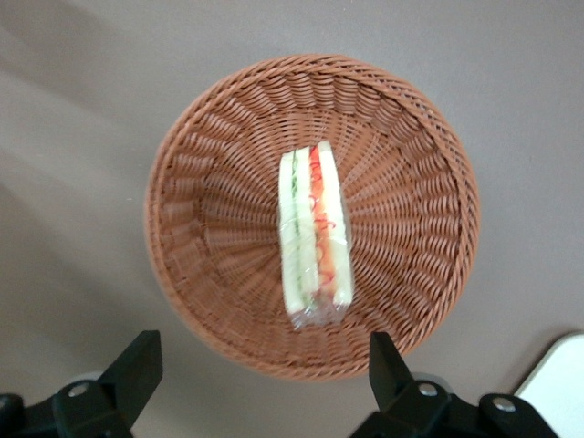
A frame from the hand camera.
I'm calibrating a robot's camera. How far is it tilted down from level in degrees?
78
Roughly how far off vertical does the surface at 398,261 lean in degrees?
85
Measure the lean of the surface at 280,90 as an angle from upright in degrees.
29
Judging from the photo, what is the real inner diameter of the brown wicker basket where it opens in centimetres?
27.4
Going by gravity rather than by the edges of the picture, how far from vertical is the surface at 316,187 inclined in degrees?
49
